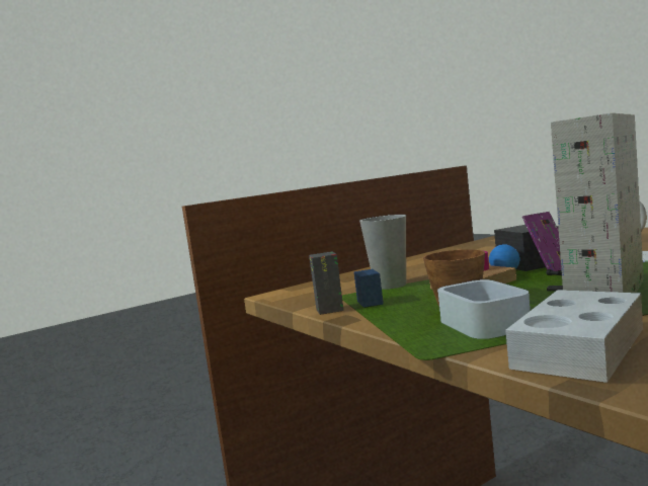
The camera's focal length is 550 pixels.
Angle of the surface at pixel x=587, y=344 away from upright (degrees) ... 0
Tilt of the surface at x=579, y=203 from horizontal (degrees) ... 90
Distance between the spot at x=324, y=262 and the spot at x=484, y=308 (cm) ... 25.8
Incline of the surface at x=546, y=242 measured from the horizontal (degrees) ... 57
